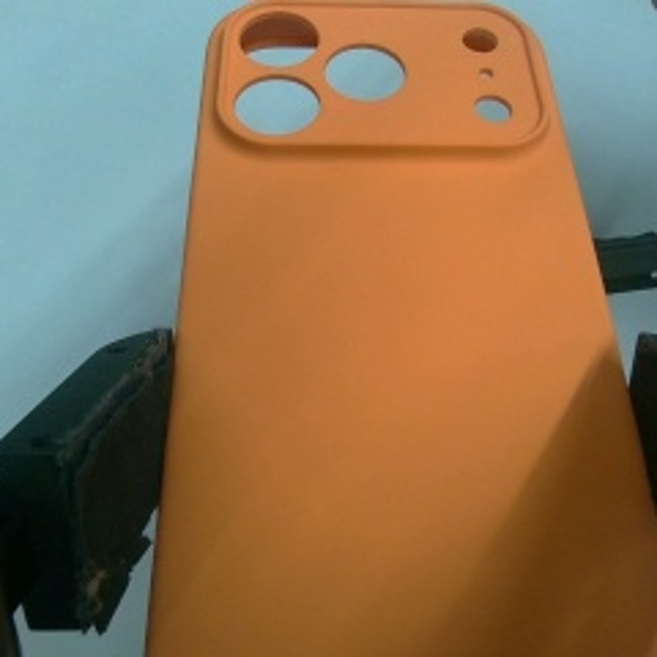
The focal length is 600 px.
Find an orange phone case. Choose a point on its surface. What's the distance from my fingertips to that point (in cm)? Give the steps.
Where the fingertips would meet: at (404, 362), depth ≈ 11.2 cm
Orange phone case: at (401, 370), depth ≈ 9.6 cm
Ahead = object depth − fingertip depth = 9.6 − 11.2 = -1.6 cm
Right of the fingertips ≈ -0.2 cm
Down from the fingertips ≈ 0.0 cm
Distance = √(ahead² + right² + down²) = √((-1.6)² + (-0.2)² + 0.0²) = 1.6 cm
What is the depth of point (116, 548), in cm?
7.5
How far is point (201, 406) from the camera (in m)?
0.09
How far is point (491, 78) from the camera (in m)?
0.14
